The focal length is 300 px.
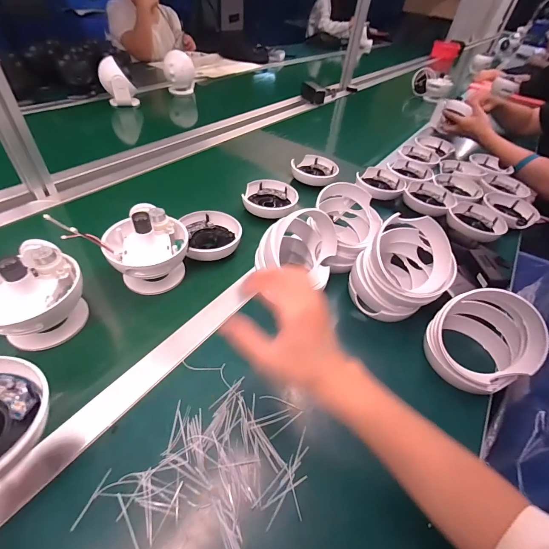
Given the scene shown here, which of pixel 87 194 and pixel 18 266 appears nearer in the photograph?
pixel 18 266

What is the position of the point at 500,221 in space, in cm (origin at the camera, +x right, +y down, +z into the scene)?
(48.5, -11.5, 64.5)

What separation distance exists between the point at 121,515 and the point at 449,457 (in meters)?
0.29

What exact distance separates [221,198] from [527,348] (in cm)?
60.4

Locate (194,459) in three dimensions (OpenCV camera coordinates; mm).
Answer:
(-83, 191, 310)

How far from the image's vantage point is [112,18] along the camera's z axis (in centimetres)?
153.6

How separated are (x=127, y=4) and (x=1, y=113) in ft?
4.92

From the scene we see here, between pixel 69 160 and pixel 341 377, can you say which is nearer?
pixel 341 377

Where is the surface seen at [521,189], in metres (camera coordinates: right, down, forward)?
(0.646, -0.223, 0.788)

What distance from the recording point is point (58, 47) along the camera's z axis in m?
1.14

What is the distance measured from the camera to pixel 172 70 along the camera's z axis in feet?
3.74

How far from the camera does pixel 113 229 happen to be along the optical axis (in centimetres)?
45.3

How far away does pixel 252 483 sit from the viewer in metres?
0.30

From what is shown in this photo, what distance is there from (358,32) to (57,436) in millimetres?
1747

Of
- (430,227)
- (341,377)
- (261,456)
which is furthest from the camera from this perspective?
(430,227)

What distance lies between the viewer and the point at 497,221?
25.62 inches

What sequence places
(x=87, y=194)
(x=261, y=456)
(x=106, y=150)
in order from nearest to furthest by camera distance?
(x=261, y=456), (x=87, y=194), (x=106, y=150)

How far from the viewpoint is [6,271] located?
340mm

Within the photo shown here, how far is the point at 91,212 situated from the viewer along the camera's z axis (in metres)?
0.68

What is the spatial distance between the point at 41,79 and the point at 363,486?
1.48 meters

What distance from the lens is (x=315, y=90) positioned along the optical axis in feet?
4.01

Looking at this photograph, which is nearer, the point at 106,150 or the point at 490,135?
the point at 490,135

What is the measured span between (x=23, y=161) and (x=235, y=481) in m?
0.66
